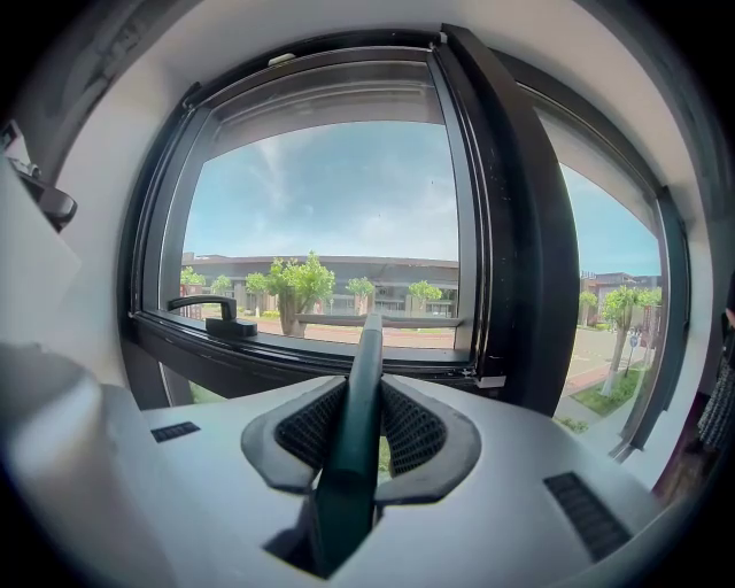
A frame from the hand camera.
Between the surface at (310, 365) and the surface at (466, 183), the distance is 32.9 cm.
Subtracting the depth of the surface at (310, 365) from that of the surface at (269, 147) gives 12.0 cm.
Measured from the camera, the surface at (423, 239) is 27.3 cm away.
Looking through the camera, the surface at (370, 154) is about 28.2 cm away.
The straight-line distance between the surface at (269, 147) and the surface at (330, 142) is 15.9 cm.
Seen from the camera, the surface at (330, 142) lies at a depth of 29.1 cm.
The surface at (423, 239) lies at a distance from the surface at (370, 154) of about 19.7 cm.
